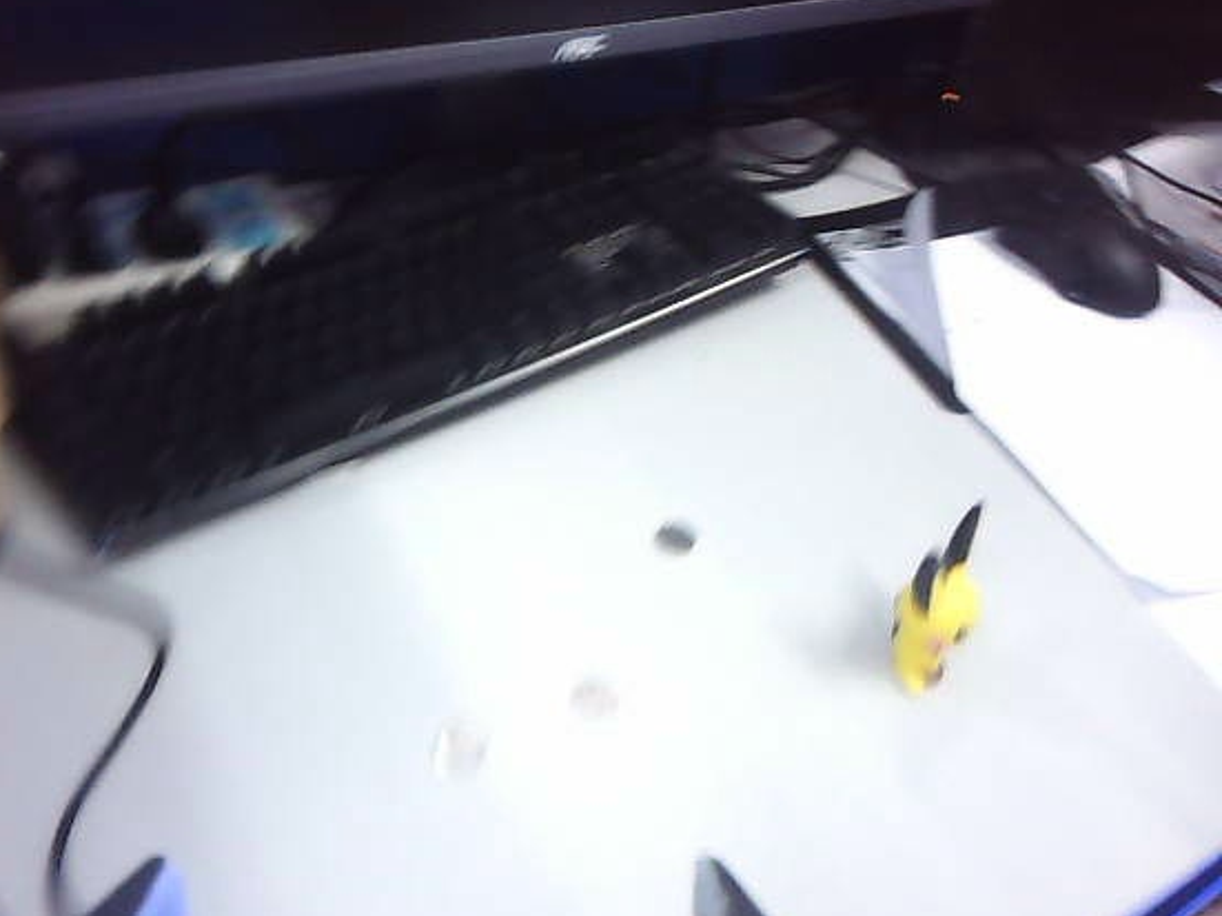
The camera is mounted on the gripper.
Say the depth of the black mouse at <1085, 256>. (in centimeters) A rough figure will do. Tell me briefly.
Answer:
The range from the camera to the black mouse at <1085, 256> is 63 cm.
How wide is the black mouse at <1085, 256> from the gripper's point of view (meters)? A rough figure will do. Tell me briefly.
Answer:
Side to side, the width of the black mouse at <1085, 256> is about 0.06 m.
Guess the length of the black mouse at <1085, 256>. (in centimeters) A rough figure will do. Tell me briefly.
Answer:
The longest side of the black mouse at <1085, 256> is approximately 8 cm.
